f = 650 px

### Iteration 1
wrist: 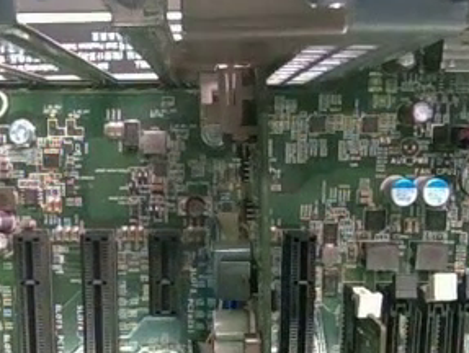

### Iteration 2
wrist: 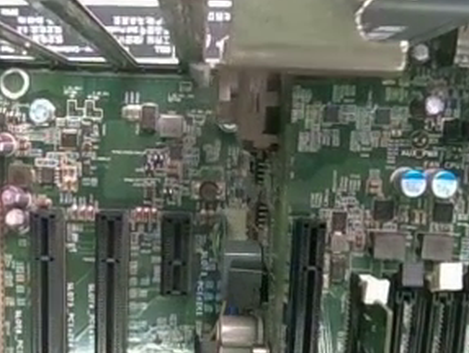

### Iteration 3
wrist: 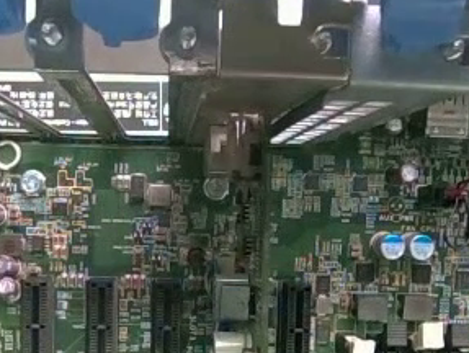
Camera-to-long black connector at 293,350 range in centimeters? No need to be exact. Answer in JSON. {"answer_cm": 20}
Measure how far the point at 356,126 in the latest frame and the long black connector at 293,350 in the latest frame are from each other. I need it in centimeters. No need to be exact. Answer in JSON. {"answer_cm": 8}
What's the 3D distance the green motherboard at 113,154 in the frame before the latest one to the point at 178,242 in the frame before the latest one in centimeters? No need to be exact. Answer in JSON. {"answer_cm": 3}
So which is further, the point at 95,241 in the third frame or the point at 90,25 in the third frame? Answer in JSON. {"answer": "point at 95,241 in the third frame"}
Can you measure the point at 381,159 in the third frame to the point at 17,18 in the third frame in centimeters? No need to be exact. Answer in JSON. {"answer_cm": 15}
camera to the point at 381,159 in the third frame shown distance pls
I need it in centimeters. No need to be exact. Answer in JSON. {"answer_cm": 21}
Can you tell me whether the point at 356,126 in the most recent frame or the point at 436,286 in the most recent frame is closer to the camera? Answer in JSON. {"answer": "point at 356,126 in the most recent frame"}
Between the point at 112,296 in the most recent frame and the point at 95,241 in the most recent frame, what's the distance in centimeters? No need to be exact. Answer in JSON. {"answer_cm": 2}
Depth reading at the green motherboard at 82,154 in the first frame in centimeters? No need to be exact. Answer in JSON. {"answer_cm": 20}
